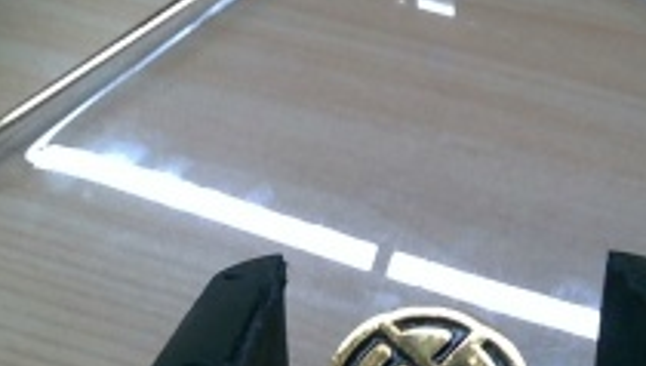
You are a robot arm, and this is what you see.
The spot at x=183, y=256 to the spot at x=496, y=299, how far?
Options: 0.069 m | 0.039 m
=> 0.069 m
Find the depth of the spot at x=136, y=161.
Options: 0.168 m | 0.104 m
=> 0.168 m
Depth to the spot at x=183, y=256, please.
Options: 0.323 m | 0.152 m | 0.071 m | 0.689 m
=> 0.152 m
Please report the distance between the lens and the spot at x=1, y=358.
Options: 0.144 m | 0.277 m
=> 0.144 m
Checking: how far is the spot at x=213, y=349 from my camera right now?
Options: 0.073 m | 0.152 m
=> 0.073 m
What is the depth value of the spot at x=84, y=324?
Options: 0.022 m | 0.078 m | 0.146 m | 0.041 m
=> 0.146 m
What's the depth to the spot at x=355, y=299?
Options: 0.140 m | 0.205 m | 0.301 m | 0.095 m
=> 0.140 m
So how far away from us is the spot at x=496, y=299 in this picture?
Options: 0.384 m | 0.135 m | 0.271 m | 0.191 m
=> 0.135 m
